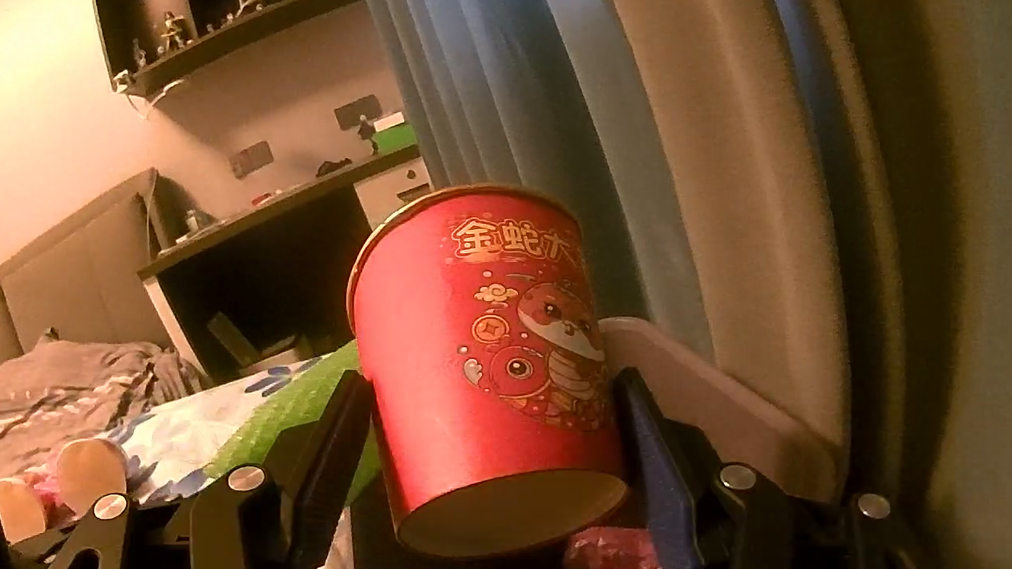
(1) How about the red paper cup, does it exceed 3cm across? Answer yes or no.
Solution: yes
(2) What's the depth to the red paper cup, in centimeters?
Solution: roughly 9.7cm
